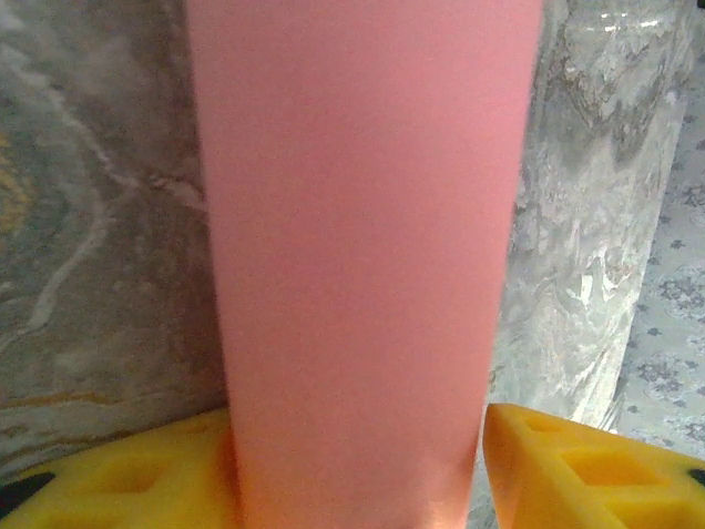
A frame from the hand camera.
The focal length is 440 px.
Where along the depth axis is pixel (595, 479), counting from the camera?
7.0 cm.

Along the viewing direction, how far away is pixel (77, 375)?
6.9 cm.

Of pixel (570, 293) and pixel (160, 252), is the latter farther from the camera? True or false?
False.

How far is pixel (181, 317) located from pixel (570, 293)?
25.0 cm.

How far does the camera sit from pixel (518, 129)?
6.5 cm.

